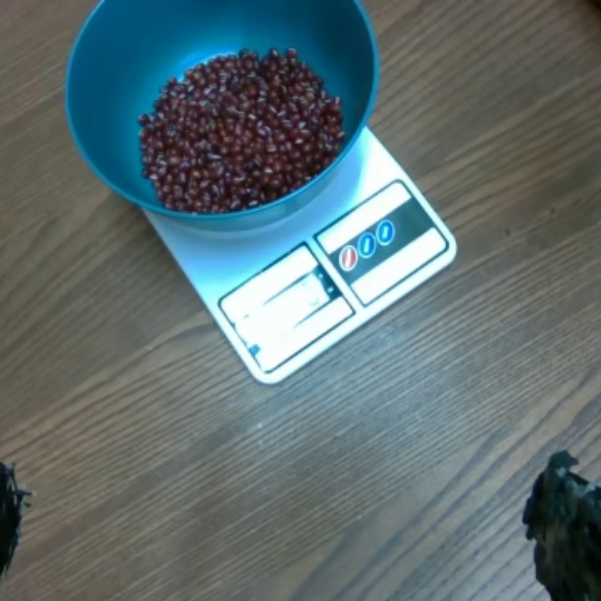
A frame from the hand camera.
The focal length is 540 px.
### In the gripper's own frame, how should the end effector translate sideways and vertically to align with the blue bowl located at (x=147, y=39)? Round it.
The alignment correction needed for the blue bowl located at (x=147, y=39) in the gripper's own frame is 8 centimetres left and 7 centimetres up.

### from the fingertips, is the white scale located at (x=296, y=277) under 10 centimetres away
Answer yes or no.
no

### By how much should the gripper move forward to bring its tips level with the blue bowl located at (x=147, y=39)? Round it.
30 centimetres in the pointing direction.

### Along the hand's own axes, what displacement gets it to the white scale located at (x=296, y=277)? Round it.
Go 1 centimetre right, 6 centimetres down and 24 centimetres forward.

